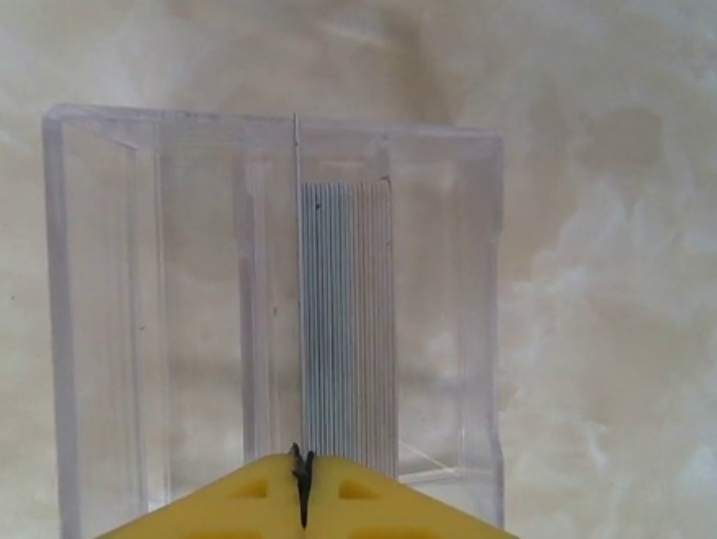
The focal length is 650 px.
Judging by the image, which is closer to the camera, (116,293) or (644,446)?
(116,293)

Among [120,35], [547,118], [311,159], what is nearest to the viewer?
[120,35]

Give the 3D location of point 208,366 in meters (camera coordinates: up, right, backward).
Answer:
(-0.027, -0.042, -0.177)

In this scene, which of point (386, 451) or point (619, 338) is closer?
point (386, 451)

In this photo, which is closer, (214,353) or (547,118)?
(214,353)

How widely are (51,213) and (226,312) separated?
5.3 cm

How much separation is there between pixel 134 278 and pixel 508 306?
11.7cm

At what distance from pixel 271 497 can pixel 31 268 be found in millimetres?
113

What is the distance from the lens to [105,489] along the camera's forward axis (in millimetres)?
169

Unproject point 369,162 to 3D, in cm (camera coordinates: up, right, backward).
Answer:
(3.2, 0.3, -19.0)

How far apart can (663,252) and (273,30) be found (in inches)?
6.14

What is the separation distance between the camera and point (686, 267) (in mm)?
240

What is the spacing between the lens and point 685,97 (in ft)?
0.770

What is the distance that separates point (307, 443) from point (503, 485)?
0.072 metres

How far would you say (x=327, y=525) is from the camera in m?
0.071

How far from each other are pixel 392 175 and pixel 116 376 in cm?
9.7

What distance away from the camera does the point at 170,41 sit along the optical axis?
0.167m

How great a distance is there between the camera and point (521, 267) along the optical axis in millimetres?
213

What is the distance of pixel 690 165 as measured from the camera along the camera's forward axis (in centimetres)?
23.8

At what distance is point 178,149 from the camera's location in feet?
0.558

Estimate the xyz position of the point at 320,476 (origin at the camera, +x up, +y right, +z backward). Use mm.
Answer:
(-26, -5, -83)

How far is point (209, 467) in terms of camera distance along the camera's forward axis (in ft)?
0.588

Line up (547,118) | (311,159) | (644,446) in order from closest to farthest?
(311,159) < (547,118) < (644,446)
